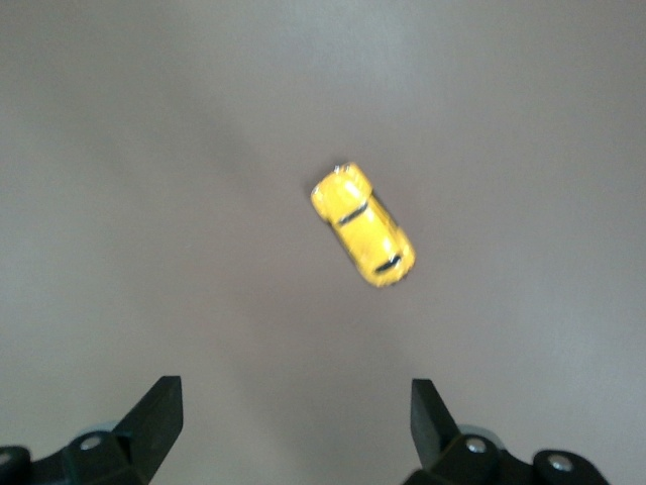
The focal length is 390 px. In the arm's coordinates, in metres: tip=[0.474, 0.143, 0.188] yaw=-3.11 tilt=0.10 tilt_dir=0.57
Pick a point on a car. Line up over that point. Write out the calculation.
Car: pixel (346, 202)
Going straight down, the gripper lands at: (329, 276)
Offset right in the picture ≈ 0.016 m
Offset up in the picture ≈ 0.066 m
Picture right, in the arm's axes = (cos(yaw), sin(yaw)) = (cos(-3.11), sin(-3.11)) = (-1.000, -0.032)
Picture up, in the arm's axes = (-sin(yaw), cos(yaw)) = (0.032, -1.000)
Move = offset right × picture right + offset up × picture up = 0.016 × (-1.000, -0.032) + 0.066 × (0.032, -1.000) = (-0.014, -0.067) m
Goal = tip + move = (0.474, 0.143) + (-0.014, -0.067) = (0.460, 0.076) m
Distance to move = √((-0.014)² + (-0.067)²) = 0.068 m
Already lined up (within 0.02 m)? 0.068 ≥ 0.02, so no
